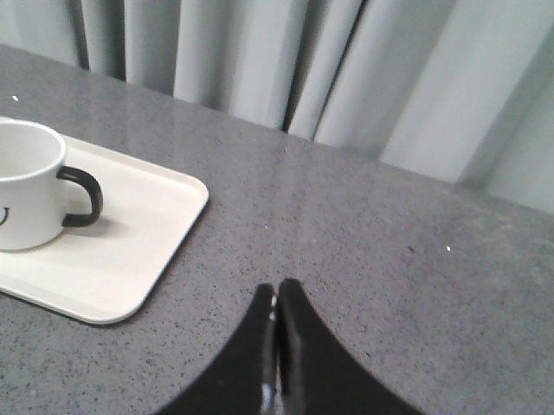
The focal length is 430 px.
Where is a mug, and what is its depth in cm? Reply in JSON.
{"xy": [35, 216], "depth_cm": 38.2}
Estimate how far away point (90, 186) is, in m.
0.388
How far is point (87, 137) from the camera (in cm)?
56.6
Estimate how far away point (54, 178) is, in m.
0.379
